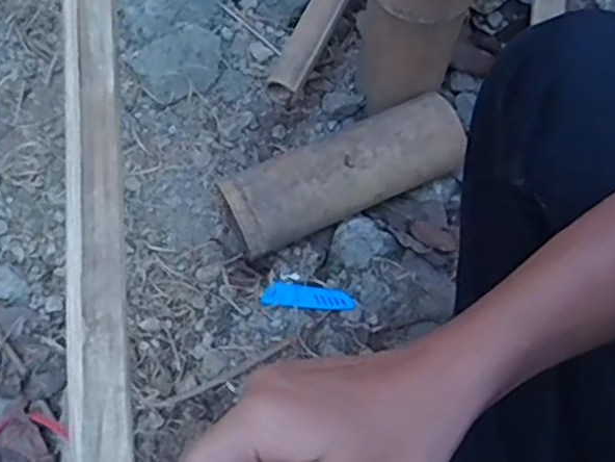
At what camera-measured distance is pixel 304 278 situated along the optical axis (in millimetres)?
733

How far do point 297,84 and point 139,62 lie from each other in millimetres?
232

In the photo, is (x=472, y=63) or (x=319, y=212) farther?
(x=472, y=63)

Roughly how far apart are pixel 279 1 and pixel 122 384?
0.680 meters

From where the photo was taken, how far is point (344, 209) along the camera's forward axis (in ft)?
2.305

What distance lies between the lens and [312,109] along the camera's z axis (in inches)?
31.81

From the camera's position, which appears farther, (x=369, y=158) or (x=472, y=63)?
(x=472, y=63)

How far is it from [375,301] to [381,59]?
0.260m

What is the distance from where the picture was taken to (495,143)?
0.434 m

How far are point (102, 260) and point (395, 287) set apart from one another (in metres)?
0.496

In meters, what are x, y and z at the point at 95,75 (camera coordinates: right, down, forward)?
(-0.095, -0.069, 0.294)

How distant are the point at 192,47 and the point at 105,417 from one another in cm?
61.2

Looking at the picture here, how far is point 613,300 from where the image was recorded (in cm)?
31.0

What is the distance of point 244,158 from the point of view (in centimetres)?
78.0

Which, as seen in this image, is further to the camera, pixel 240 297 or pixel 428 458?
pixel 240 297

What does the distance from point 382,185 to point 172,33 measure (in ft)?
1.054

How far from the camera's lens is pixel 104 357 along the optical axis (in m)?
0.264

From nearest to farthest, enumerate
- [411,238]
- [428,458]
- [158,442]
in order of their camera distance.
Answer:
[428,458] → [158,442] → [411,238]

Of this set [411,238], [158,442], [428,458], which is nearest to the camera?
[428,458]

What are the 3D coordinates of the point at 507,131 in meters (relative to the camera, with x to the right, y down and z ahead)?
(0.126, -0.062, 0.423)

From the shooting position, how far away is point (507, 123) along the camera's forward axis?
1.385 ft

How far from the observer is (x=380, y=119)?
28.50 inches

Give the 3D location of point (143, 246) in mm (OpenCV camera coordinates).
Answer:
(-185, 17, 747)
